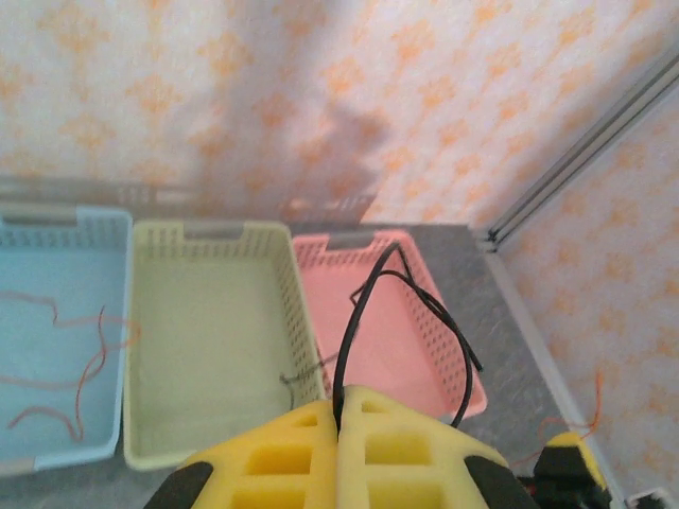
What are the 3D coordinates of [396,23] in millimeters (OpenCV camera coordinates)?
(70, -263, 471)

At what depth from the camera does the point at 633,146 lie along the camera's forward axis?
2.228 ft

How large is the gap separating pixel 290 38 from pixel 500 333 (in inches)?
23.08

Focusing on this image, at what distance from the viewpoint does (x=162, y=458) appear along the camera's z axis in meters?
0.397

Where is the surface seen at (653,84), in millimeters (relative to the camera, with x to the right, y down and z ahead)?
(485, -261, 630)

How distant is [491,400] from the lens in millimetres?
657

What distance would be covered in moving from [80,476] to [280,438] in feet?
1.599

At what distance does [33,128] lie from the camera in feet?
1.542

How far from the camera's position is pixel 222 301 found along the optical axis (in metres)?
0.594

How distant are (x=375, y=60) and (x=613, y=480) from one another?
77.6cm

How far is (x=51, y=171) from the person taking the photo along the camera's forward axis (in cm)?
52.3

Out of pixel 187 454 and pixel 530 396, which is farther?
pixel 530 396

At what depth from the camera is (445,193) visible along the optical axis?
0.779 metres

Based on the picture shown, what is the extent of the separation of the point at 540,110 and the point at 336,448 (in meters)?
0.713

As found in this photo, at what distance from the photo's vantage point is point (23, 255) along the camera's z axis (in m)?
0.538

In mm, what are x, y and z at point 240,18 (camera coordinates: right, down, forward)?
(-97, -244, 425)

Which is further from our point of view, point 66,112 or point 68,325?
point 68,325

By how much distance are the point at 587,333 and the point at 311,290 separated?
20.37 inches

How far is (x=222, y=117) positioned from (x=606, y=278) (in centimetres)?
68.4

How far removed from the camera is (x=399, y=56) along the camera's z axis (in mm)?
508

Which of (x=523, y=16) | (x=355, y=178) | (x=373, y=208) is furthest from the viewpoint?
(x=373, y=208)

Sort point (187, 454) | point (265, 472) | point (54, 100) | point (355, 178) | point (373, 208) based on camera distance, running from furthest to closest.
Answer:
point (373, 208)
point (355, 178)
point (54, 100)
point (187, 454)
point (265, 472)

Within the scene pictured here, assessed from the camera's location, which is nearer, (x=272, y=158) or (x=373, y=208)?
(x=272, y=158)
